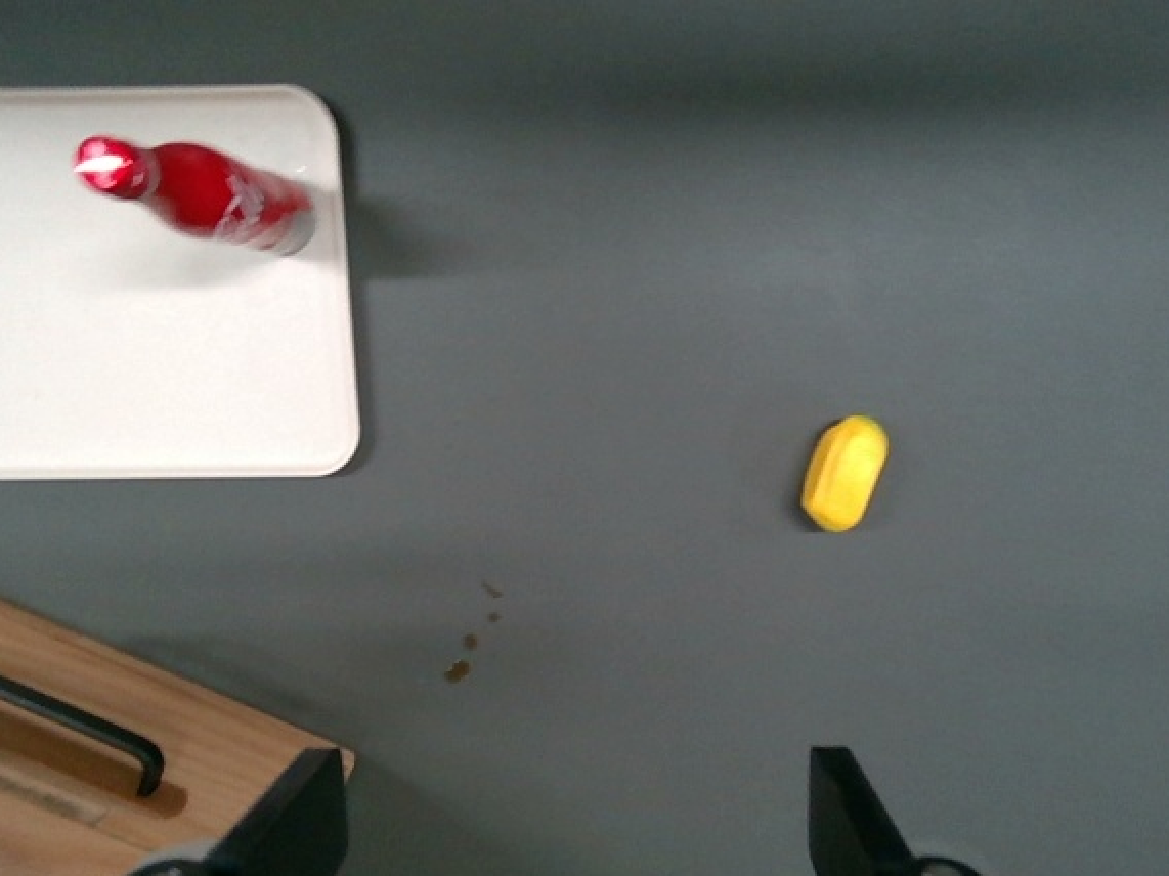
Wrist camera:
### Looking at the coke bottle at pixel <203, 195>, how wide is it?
About 4.9 centimeters.

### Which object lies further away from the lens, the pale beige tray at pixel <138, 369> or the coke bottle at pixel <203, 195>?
The pale beige tray is farther.

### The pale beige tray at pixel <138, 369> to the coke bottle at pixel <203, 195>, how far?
~20.4 centimeters

